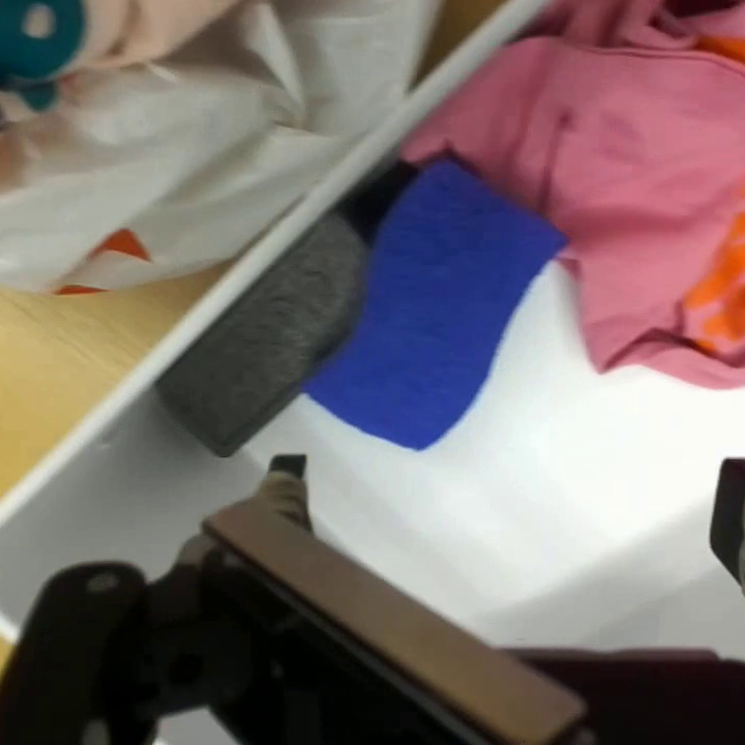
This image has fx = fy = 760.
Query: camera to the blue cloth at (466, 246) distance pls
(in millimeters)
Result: 306 millimeters.
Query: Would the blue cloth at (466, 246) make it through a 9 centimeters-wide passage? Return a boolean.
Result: True
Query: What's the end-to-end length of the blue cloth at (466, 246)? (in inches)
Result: 4.8 inches.
